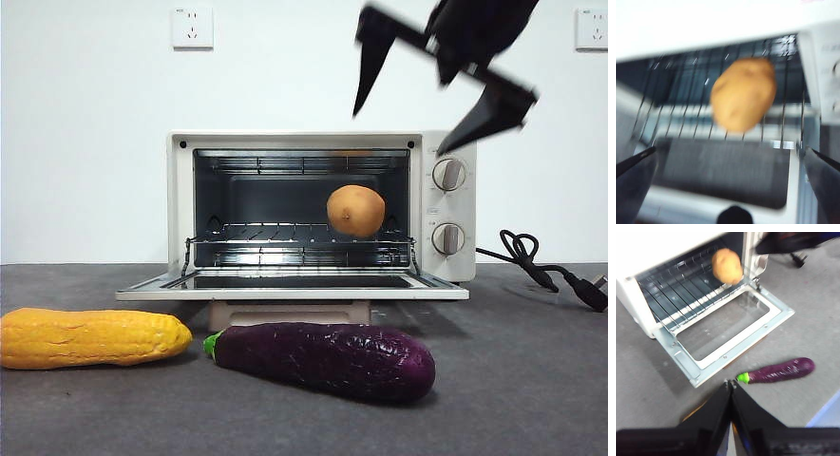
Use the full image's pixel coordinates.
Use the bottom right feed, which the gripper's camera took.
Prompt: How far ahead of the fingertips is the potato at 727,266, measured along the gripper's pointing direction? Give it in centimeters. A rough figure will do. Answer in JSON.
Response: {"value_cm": 40}

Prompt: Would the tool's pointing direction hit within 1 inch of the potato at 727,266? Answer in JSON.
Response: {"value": false}

